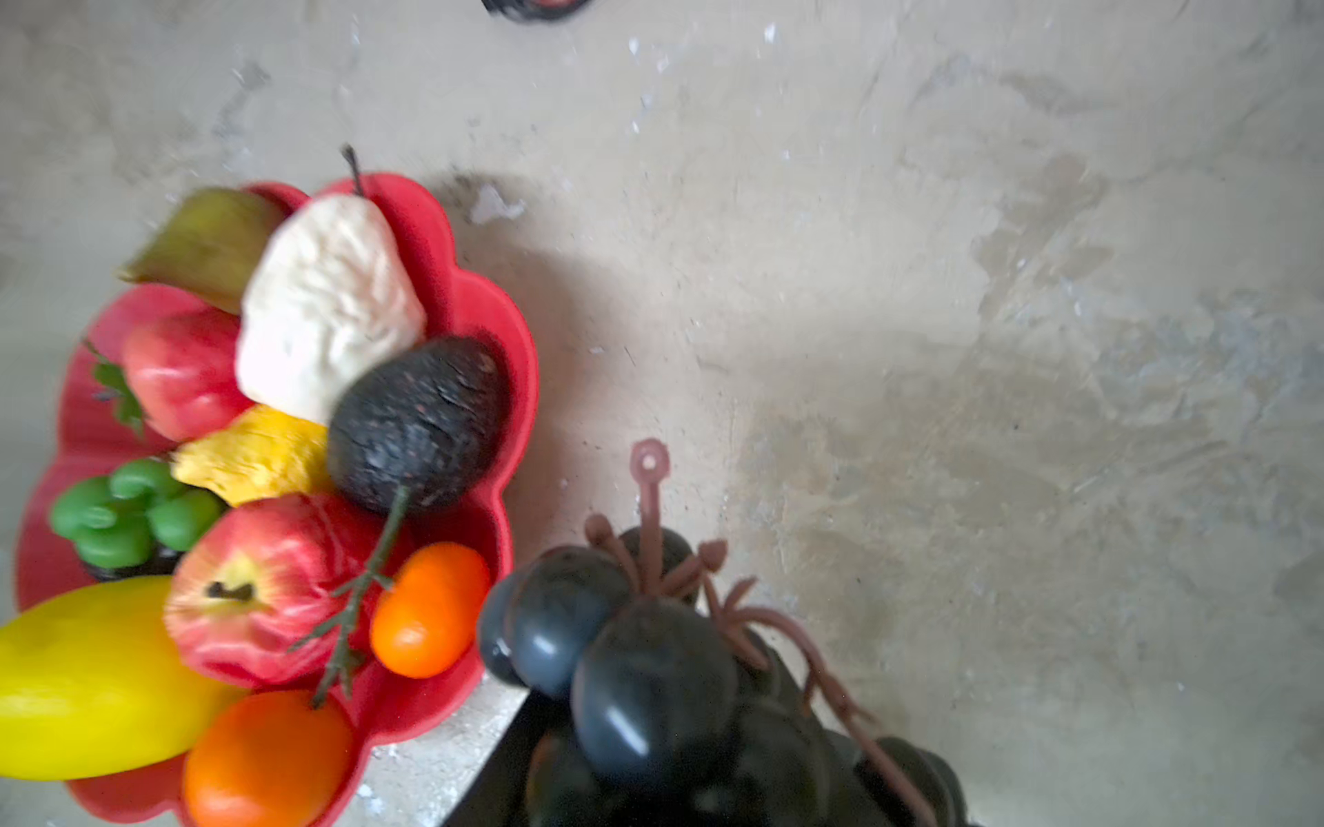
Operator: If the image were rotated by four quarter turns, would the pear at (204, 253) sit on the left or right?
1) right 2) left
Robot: 2) left
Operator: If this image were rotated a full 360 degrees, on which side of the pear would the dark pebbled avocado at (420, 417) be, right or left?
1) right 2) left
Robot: 1) right
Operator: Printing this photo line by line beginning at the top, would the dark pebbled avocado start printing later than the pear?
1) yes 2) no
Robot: 1) yes
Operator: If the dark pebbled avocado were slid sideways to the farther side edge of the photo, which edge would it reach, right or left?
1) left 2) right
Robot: 2) right
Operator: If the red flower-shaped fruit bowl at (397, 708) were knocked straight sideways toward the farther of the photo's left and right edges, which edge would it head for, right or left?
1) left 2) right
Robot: 2) right
